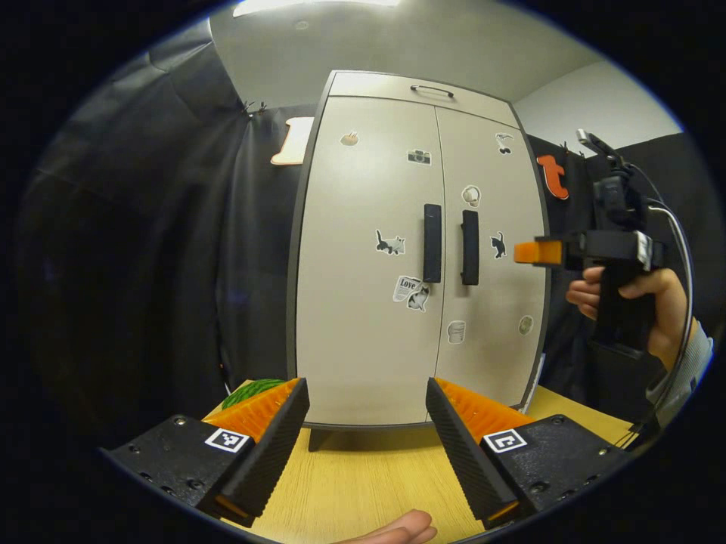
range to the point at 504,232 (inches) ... 16
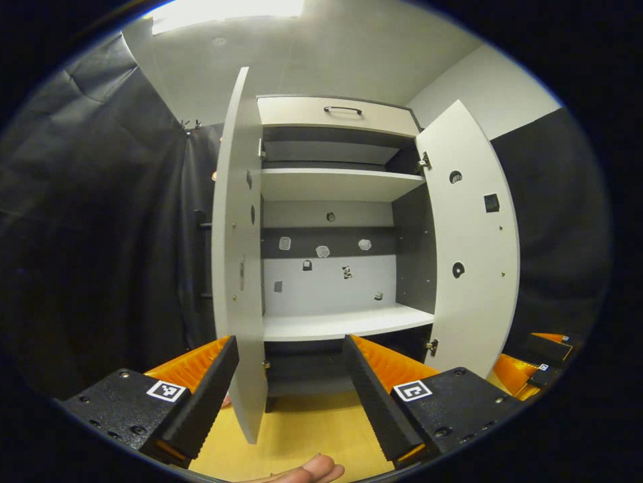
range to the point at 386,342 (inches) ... 28
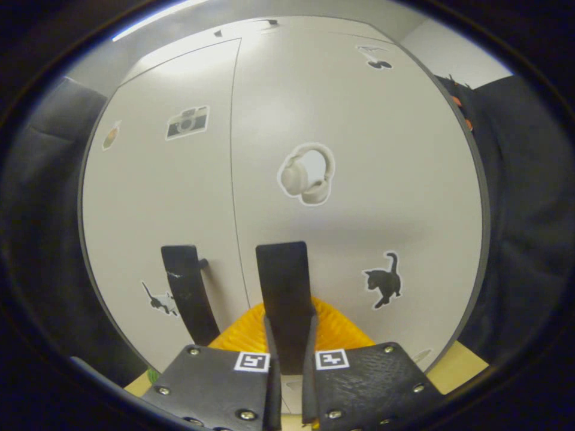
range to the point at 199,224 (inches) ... 6
